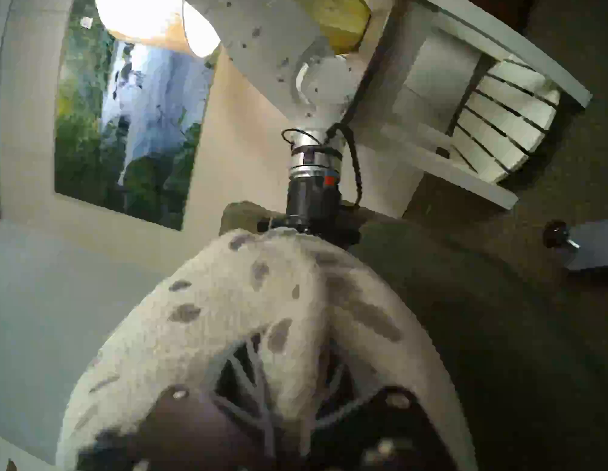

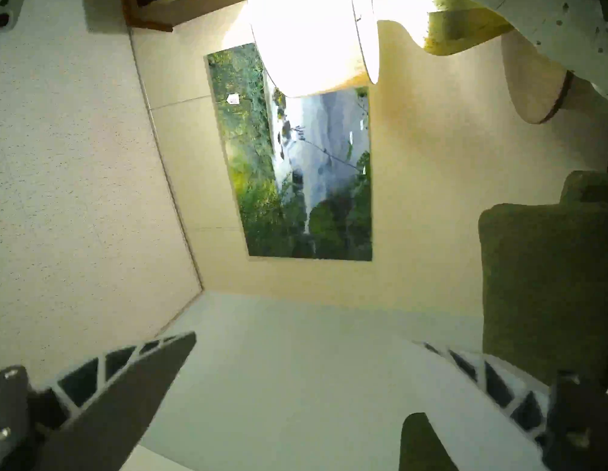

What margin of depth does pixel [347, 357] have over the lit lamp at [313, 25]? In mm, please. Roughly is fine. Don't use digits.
Seven hundred fifty-nine millimetres
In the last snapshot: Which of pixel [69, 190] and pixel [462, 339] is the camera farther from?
Pixel [462, 339]
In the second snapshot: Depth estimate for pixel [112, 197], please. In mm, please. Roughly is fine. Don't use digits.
One thousand five hundred five millimetres
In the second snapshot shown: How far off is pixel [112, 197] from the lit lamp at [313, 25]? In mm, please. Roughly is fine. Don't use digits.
One thousand three hundred seventy-four millimetres
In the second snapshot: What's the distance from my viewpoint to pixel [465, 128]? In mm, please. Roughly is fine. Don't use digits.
One thousand two hundred ninety-eight millimetres
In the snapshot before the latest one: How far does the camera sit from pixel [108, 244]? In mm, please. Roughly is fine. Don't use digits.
One thousand six hundred sixty-two millimetres
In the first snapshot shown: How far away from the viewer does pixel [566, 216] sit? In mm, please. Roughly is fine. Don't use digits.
Six hundred seventy-seven millimetres
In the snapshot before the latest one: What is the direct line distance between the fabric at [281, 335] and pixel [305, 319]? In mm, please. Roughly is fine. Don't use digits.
Ten millimetres
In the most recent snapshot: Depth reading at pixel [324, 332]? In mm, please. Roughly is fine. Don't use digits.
One thousand six hundred fifty-five millimetres
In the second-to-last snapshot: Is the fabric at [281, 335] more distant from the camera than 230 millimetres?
No
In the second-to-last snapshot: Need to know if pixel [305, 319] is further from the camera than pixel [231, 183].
No
